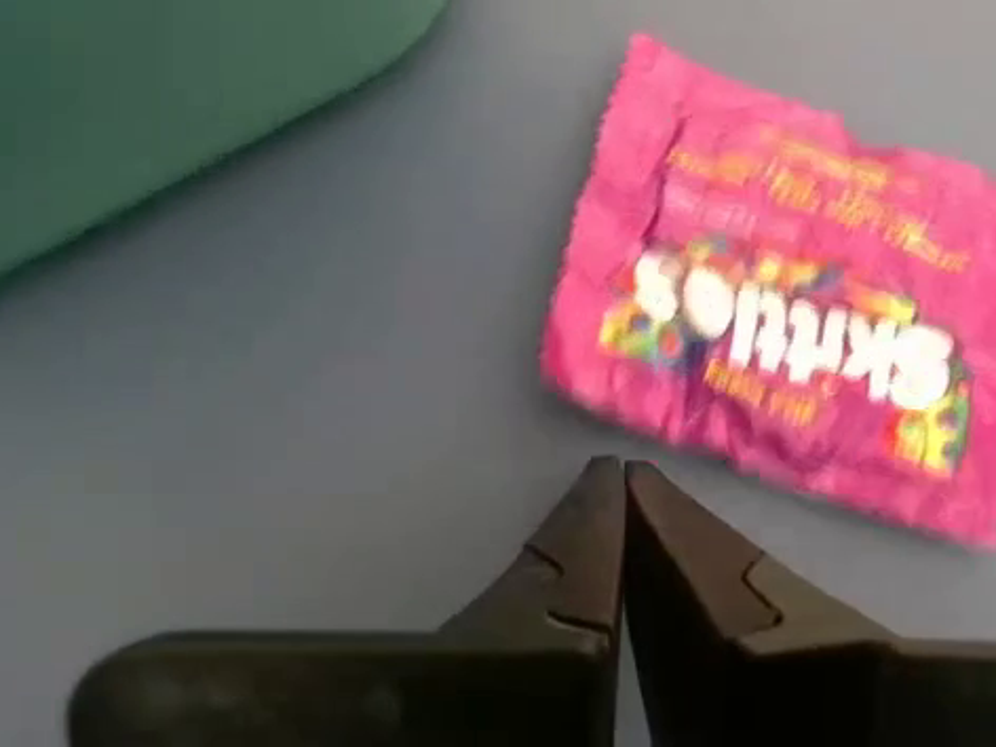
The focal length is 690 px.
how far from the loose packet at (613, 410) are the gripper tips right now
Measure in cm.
1.3cm

